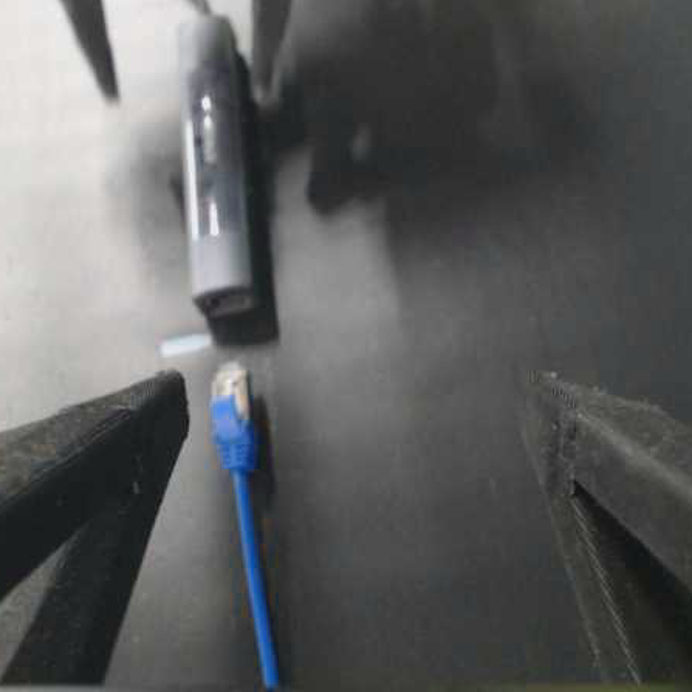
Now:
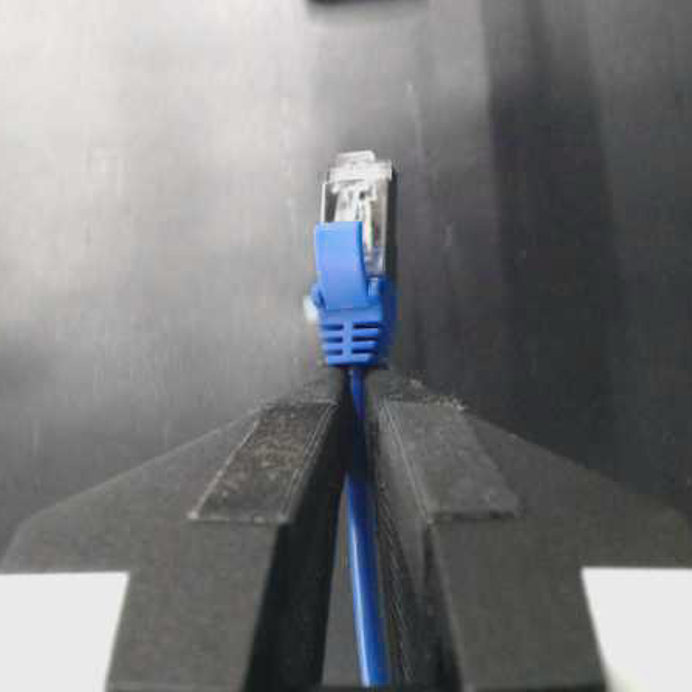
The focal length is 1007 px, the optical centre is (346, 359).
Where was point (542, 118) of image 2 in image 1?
[337, 190]
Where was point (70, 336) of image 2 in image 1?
[13, 350]
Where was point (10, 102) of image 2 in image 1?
out of view
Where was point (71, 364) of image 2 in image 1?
[13, 368]
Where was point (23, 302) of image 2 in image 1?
out of view
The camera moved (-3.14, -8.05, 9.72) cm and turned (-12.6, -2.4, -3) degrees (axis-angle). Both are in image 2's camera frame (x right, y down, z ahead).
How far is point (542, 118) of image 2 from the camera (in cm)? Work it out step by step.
Match in image 1: (337, 190)
Lens distortion: small
With the camera's turn undone = (337, 190) rotated by (12.6, 2.4, 3) degrees = (396, -50)
Disparity in y = -50 - 118 = -168 px
Pixels from centre = -50 - 359 = -409 px
Depth = (focal length · move down - pixels from centre · move ahead) / disparity = (1007 · (-8.05) - (-409) · 9.72) / (-168) = (-8106.35 - (-3975.48)) / (-168) = -4130.87 / (-168) = 24.6 cm
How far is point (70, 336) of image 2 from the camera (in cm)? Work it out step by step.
Match in image 1: (13, 350)
Lens distortion: small
With the camera's turn undone = (13, 350) rotated by (12.6, 2.4, 3) degrees = (57, 109)
Disparity in y = 109 - 336 = -227 px
Pixels from centre = 109 - 359 = -250 px
Depth = (focal length · move down - pixels from centre · move ahead) / disparity = (1007 · (-8.05) - (-250) · 9.72) / (-227) = (-8106.35 - (-2430)) / (-227) = -5676.35 / (-227) = 25.0 cm
